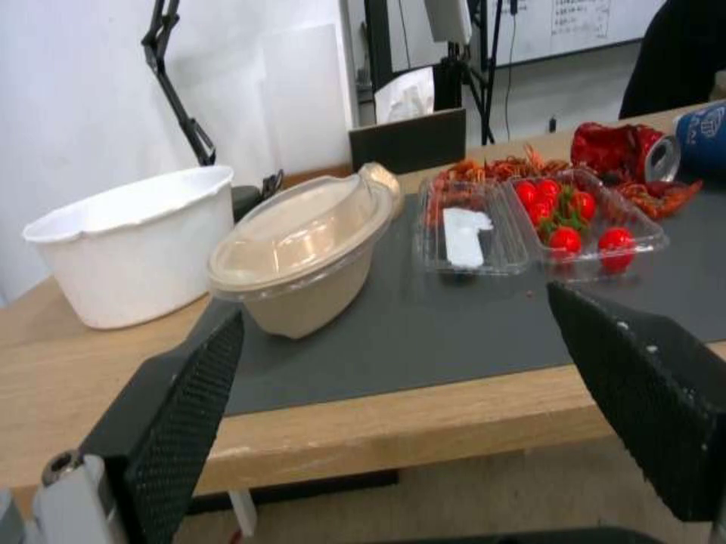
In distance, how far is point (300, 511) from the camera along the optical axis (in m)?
1.092

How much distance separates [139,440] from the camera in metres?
0.072

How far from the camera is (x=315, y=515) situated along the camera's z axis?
3.526 ft

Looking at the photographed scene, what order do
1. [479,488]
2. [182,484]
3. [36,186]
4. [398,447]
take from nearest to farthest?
[182,484] < [398,447] < [36,186] < [479,488]

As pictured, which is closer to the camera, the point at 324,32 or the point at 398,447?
the point at 398,447

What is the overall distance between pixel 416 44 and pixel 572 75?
117.9 centimetres

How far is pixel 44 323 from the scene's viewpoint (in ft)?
1.484

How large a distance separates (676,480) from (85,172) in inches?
41.19

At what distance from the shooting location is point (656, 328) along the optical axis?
0.259 ft

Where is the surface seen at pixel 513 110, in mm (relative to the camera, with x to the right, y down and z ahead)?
(1137, -929, 2770)

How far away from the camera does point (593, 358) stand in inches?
3.62

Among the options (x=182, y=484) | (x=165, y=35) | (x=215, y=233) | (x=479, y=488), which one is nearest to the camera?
(x=182, y=484)

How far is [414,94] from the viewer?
0.739m

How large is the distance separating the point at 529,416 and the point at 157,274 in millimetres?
368

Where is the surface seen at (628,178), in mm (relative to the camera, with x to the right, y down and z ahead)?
(321, -87, 441)

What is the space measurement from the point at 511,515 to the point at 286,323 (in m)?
0.934

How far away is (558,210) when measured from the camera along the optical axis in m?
0.396

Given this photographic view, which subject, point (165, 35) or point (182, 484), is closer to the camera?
point (182, 484)

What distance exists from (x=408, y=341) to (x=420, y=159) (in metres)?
0.489

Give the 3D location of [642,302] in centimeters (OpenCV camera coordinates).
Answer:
(21.6, 1.6, 28.2)

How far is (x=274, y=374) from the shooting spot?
0.293 metres

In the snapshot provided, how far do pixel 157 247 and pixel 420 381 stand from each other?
291 mm

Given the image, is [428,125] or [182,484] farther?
[428,125]
